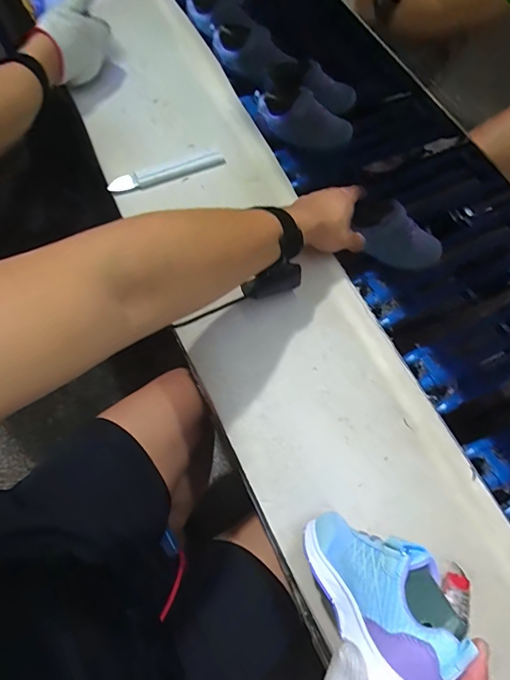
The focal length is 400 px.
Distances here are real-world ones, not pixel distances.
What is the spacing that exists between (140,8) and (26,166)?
0.382m

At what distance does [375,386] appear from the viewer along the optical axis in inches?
19.02

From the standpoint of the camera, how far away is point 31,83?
545mm

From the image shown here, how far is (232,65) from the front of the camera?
754 mm

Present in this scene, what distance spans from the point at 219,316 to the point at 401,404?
0.245 metres

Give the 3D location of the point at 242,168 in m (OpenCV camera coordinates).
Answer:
(-0.019, -0.250, 0.585)

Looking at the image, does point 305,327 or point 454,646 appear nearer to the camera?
point 454,646

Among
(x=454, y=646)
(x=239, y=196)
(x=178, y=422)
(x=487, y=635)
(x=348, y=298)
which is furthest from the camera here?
(x=178, y=422)

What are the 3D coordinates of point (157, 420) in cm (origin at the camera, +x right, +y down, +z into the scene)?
(-15.6, 12.8, 64.2)

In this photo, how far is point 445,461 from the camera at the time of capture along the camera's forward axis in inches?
17.58

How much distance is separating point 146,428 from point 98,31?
63.3 cm

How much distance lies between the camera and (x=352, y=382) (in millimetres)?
483

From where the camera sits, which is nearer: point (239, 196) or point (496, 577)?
point (496, 577)

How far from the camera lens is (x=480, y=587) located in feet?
1.306

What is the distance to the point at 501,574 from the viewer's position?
40.3 centimetres

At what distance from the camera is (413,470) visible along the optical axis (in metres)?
0.442

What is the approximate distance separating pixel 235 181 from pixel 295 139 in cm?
16.8

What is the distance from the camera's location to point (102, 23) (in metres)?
0.638

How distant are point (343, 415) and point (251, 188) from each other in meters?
0.352

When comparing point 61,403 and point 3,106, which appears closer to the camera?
point 3,106

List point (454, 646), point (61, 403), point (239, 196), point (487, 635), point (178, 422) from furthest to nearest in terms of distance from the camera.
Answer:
point (61, 403), point (178, 422), point (239, 196), point (487, 635), point (454, 646)

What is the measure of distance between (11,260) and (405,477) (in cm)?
42.1

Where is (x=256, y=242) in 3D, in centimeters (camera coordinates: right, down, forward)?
(0.2, -9.3, 38.3)
